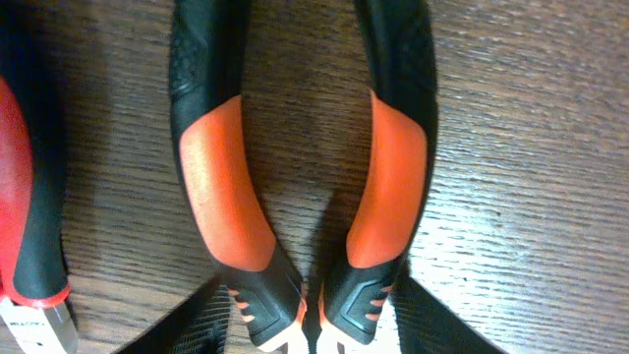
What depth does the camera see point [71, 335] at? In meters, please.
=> 0.104 m
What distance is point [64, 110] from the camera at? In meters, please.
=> 0.077 m
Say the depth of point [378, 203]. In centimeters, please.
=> 7.0 cm
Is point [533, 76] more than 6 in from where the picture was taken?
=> No
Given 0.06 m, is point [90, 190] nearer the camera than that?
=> No
